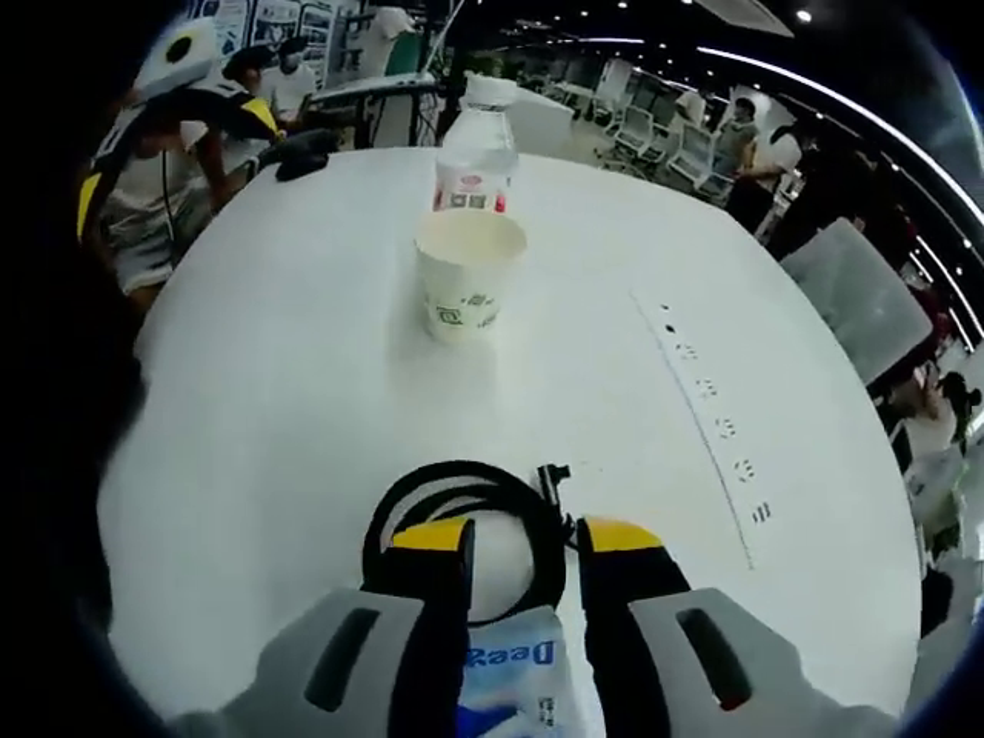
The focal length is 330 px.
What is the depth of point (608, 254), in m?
0.377
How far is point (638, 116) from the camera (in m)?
2.544
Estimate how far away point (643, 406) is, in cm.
24.7
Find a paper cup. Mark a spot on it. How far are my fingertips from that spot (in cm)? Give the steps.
Where the fingertips would meet: pixel (545, 508), depth ≈ 12.8 cm
Paper cup: pixel (469, 249), depth ≈ 20.7 cm
Forward = object depth − fingertip depth = 20.7 − 12.8 = 7.9 cm
Right of the fingertips ≈ -4.4 cm
Down from the fingertips ≈ -14.0 cm
Total distance = √(forward² + right² + down²) = √(7.9² + (-4.4)² + (-14.0)²) = 16.7 cm
